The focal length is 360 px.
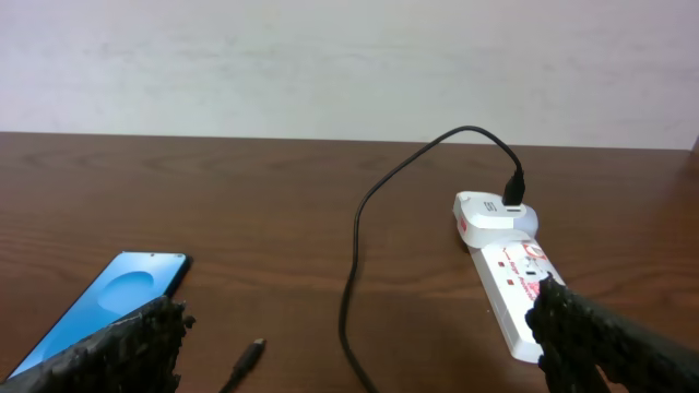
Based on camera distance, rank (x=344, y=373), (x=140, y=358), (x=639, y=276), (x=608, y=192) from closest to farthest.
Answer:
(x=140, y=358) < (x=344, y=373) < (x=639, y=276) < (x=608, y=192)

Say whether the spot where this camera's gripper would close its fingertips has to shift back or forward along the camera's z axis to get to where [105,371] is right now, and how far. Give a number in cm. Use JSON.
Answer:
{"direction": "back", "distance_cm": 2.8}

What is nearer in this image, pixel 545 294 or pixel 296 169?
pixel 545 294

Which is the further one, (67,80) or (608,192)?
(67,80)

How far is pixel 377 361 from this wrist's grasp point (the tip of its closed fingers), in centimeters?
18.8

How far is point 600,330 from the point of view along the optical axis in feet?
0.23

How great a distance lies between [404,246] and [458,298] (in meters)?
0.08

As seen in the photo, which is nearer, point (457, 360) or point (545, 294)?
point (545, 294)

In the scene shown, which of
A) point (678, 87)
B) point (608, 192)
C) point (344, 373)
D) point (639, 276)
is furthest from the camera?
point (678, 87)

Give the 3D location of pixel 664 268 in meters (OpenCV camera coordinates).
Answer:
(0.313, 0.072, 0.345)

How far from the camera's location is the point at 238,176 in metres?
0.50

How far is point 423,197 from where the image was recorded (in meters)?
0.46

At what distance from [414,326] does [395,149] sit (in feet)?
1.16

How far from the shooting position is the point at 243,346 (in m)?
0.27

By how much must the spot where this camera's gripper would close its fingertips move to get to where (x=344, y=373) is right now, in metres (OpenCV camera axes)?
(-0.001, 0.093, 0.156)

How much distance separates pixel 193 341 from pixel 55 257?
20.2cm

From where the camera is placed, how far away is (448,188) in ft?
1.56

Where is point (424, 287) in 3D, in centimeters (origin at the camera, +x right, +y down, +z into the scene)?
(7.1, 8.4, 32.2)

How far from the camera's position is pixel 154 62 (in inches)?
21.98

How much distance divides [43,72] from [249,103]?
0.34m

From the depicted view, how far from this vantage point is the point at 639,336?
0.216ft

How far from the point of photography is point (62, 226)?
15.69 inches

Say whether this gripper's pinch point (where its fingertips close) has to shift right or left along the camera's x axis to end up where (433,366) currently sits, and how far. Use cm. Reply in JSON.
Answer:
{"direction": "right", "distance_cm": 6.3}

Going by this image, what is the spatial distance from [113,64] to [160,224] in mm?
332

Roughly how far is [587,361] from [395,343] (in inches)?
8.35

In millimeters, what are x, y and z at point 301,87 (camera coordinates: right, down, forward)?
(-72, -173, 572)

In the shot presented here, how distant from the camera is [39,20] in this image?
0.53 m
